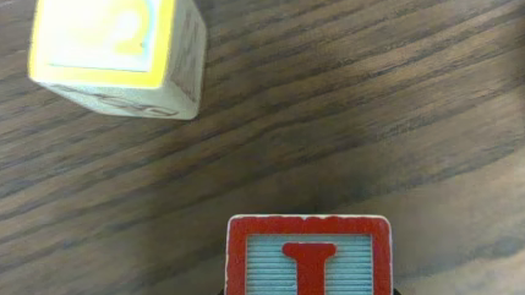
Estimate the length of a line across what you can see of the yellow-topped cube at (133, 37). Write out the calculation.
Real span ≈ 3.9 cm
Opposite edges: (33, 29), (204, 43)
Apparent span = √((204 − 33)² + (43 − 29)²) = 172 px
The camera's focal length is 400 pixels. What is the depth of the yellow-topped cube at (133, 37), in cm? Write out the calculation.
Depth = focal length × real span ÷ apparent span = 400 × 3.9 ÷ 172 = 9.1 cm
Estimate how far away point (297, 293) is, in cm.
7.4
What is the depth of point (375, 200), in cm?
11.2
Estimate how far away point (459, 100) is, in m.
0.115
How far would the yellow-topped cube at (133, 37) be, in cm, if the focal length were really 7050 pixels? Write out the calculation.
Depth = focal length × real span ÷ apparent span = 7050 × 3.9 ÷ 172 = 159.9 cm
